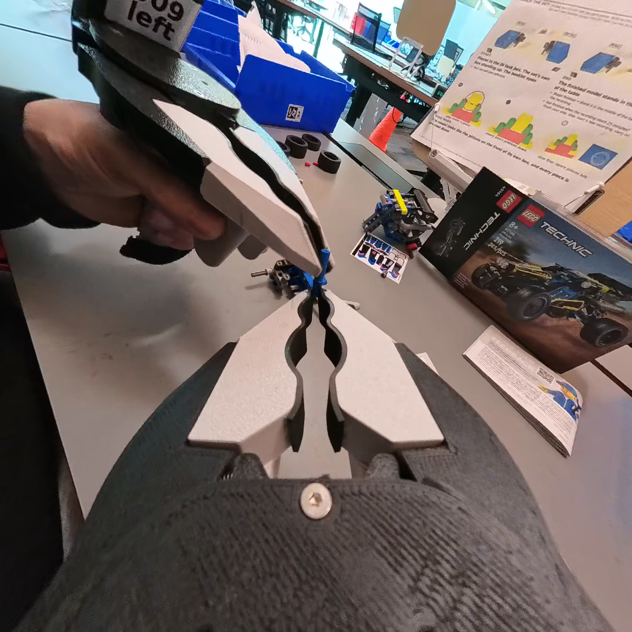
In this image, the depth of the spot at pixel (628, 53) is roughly 345 mm.
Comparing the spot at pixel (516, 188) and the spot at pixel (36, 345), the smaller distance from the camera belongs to the spot at pixel (36, 345).
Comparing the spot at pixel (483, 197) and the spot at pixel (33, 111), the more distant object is the spot at pixel (483, 197).
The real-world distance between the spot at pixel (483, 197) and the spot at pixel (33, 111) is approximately 423 mm.
